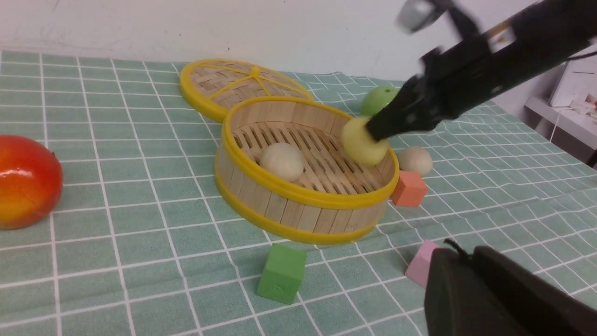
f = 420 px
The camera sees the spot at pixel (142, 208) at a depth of 42.3 centimetres.
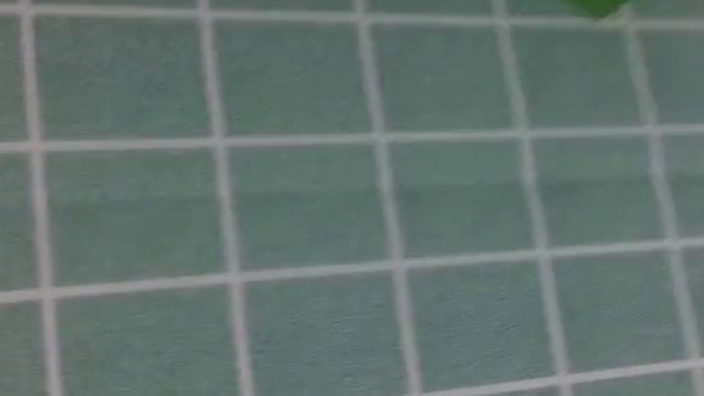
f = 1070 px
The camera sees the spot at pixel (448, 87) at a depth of 33.6 centimetres.
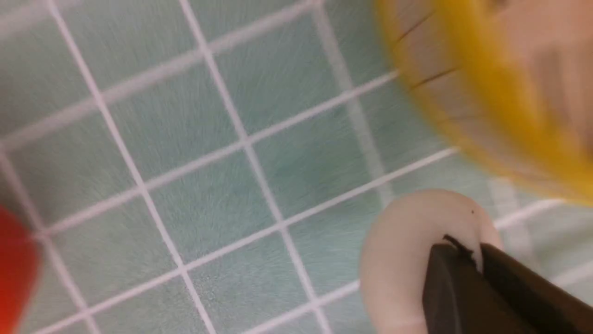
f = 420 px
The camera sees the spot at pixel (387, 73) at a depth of 18.1 centimetres.
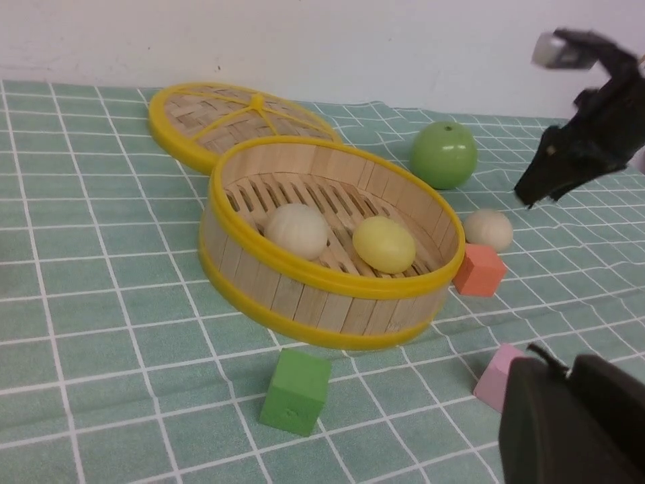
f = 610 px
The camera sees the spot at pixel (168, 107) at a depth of 66.4 centimetres.
